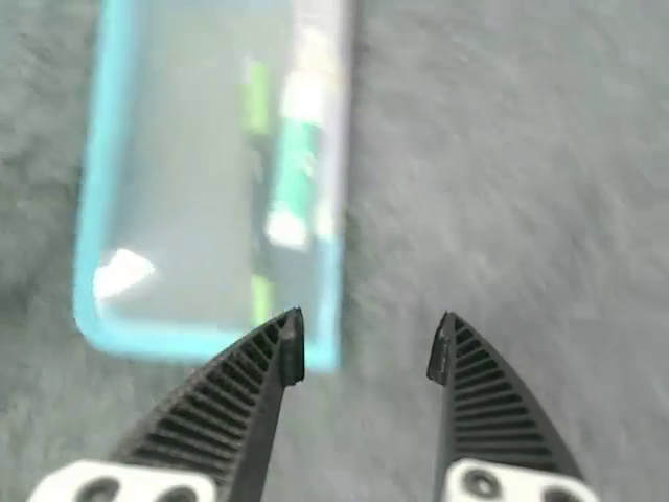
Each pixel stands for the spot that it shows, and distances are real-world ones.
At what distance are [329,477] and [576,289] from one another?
0.177m

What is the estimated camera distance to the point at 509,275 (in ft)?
0.904

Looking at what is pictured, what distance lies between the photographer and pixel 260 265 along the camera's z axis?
25.2cm

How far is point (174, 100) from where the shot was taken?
259mm

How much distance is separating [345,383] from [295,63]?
0.184 meters

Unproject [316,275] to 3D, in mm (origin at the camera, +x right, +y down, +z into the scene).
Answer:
(-16, 13, 256)

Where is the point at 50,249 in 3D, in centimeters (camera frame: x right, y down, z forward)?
(-14.8, -0.1, 23.7)

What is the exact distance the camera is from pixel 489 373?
104mm

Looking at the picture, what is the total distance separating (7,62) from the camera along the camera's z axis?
0.816ft

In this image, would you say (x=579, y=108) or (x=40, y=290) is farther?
(x=579, y=108)

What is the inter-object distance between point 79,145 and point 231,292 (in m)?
0.110

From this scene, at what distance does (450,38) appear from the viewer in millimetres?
298

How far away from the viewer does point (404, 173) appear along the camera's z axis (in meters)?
0.276

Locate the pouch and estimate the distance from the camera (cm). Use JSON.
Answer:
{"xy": [188, 210], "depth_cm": 25.0}

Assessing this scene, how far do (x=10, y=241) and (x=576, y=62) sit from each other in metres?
0.349

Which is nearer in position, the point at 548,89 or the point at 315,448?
the point at 315,448

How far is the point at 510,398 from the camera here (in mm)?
98
